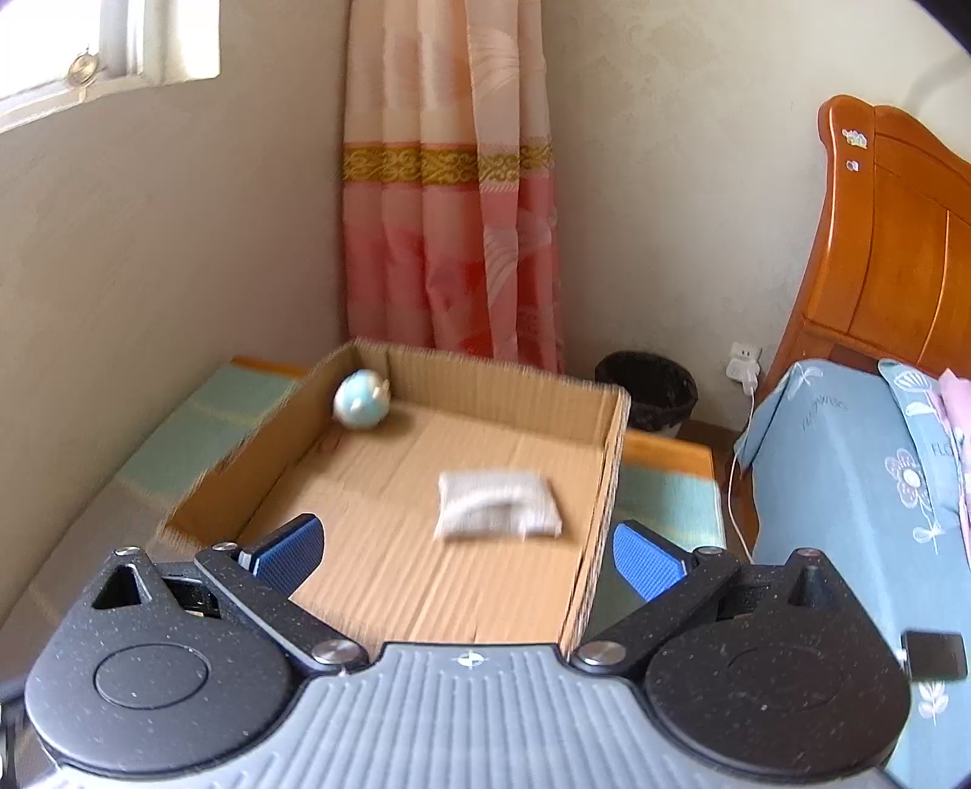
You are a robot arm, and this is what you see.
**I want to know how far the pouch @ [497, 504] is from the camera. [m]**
about 0.309 m

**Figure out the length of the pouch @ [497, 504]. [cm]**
about 8.4 cm

